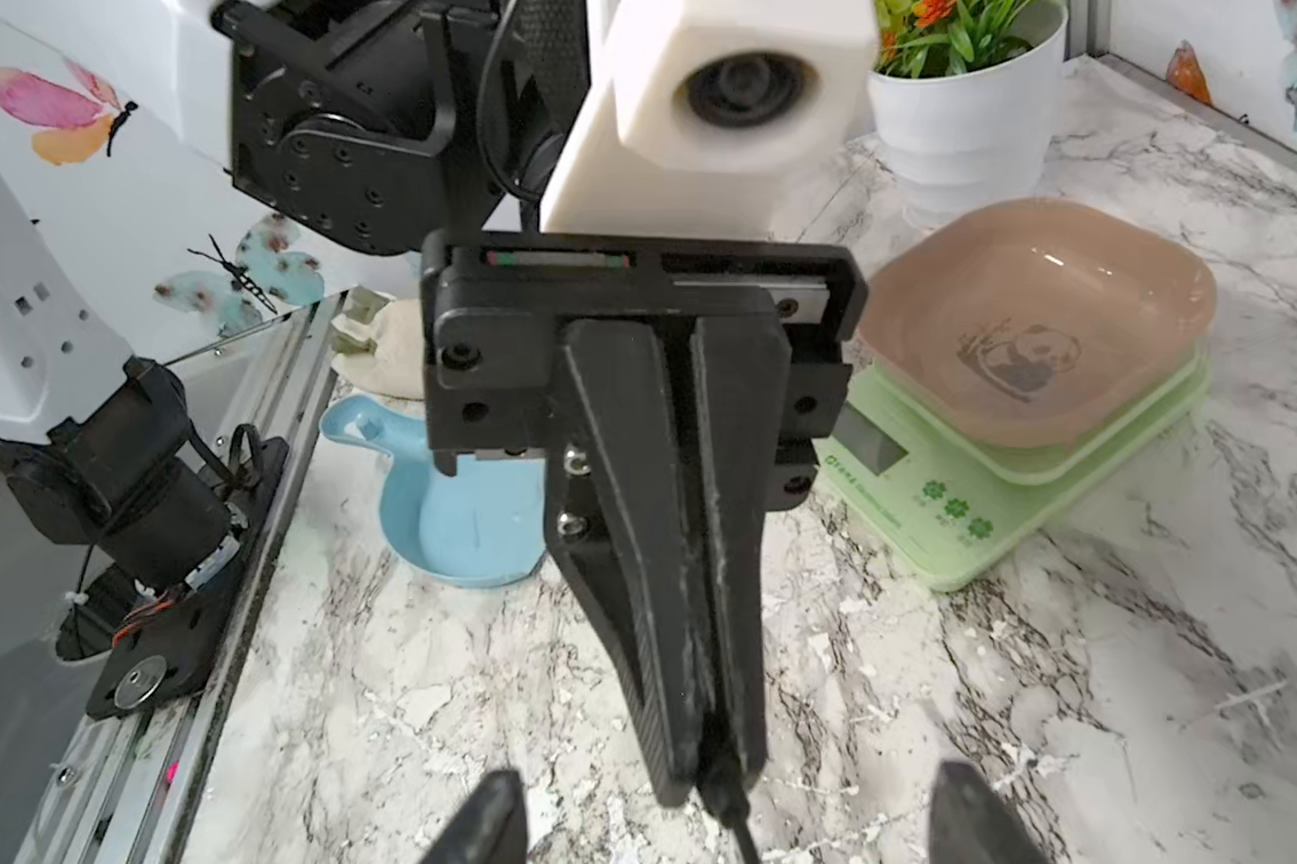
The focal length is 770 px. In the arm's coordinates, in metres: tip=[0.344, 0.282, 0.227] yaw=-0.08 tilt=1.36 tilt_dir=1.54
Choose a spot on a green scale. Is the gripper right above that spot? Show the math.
Green scale: at (958, 481)
Spot straight below the gripper: below the picture
Error right in the picture ≈ 0.074 m
Error up in the picture ≈ 0.214 m
Picture right, in the arm's axes = (cos(yaw), sin(yaw)) = (cos(-0.08), sin(-0.08)) = (0.997, -0.080)
Picture up, in the arm's axes = (-sin(yaw), cos(yaw)) = (0.080, 0.997)
Move = error right · picture right + error up · picture up = 0.074 · (0.997, -0.080) + 0.214 · (0.080, 0.997) = (0.091, 0.207) m
Target = tip + move = (0.344, 0.282) + (0.091, 0.207) = (0.435, 0.489) m
Length of the move = √(0.091² + 0.207²) = 0.226 m
Lined up (within 0.02 m)? 0.226 ≥ 0.02, so no
